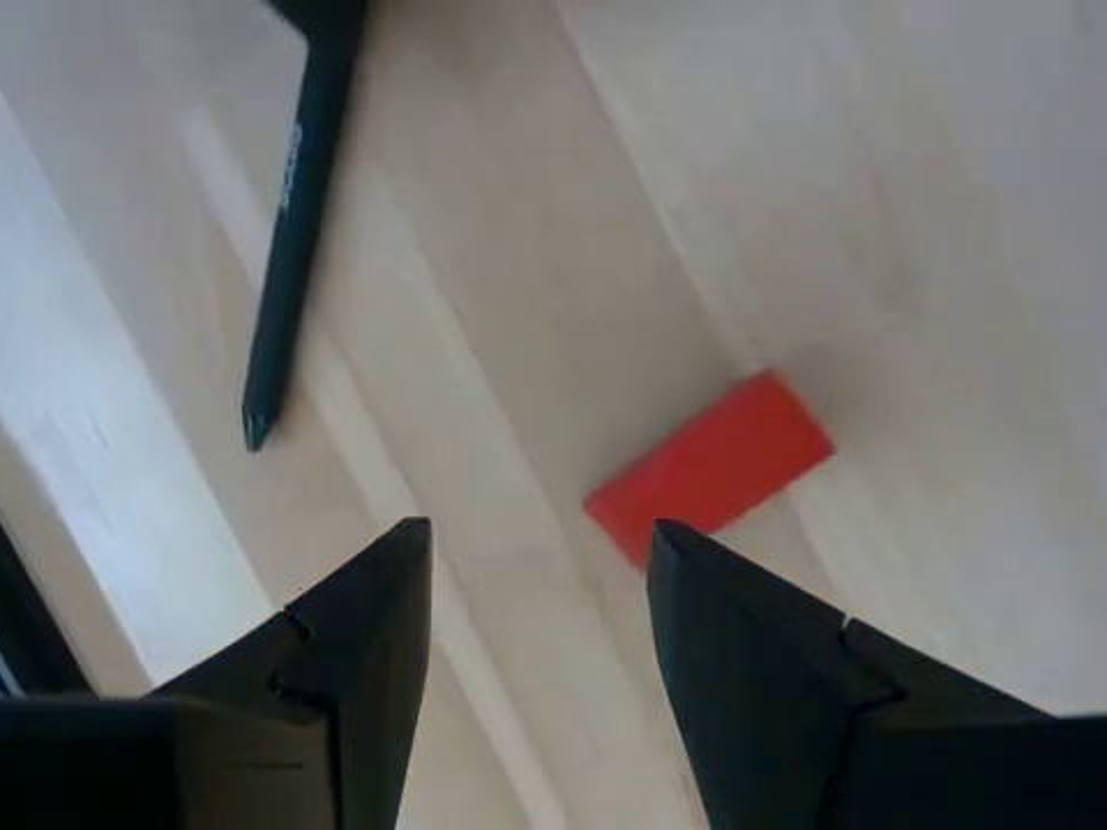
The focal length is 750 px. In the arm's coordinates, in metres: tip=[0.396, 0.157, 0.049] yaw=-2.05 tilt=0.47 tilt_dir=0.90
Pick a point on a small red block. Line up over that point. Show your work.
Small red block: pixel (752, 441)
Where the gripper would land: (635, 458)
Offset right in the image ≈ 0.023 m
Offset up in the image ≈ 0.008 m
Image right, in the arm's axes = (cos(yaw), sin(yaw)) = (cos(-2.05), sin(-2.05)) = (-0.461, -0.887)
Image up, in the arm's axes = (-sin(yaw), cos(yaw)) = (0.887, -0.461)
Move = offset right × image right + offset up × image up = 0.023 × (-0.461, -0.887) + 0.008 × (0.887, -0.461) = (-0.004, -0.024) m
Goal = tip + move = (0.396, 0.157) + (-0.004, -0.024) = (0.392, 0.133) m
Distance to move = √((-0.004)² + (-0.024)²) = 0.024 m
Lined up already (within 0.02 m)? 0.024 ≥ 0.02, so no
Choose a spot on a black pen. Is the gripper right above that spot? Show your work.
Black pen: pixel (300, 215)
Where the gripper would land: (635, 458)
Offset right in the image ≈ -0.077 m
Offset up in the image ≈ 0.049 m
Image right, in the arm's axes = (cos(yaw), sin(yaw)) = (cos(-2.05), sin(-2.05)) = (-0.461, -0.887)
Image up, in the arm's axes = (-sin(yaw), cos(yaw)) = (0.887, -0.461)
Move = offset right × image right + offset up × image up = -0.077 × (-0.461, -0.887) + 0.049 × (0.887, -0.461) = (0.079, 0.046) m
Goal = tip + move = (0.396, 0.157) + (0.079, 0.046) = (0.475, 0.203) m
Distance to move = √(0.079² + 0.046²) = 0.091 m
Lined up (within 0.02 m)? 0.091 ≥ 0.02, so no
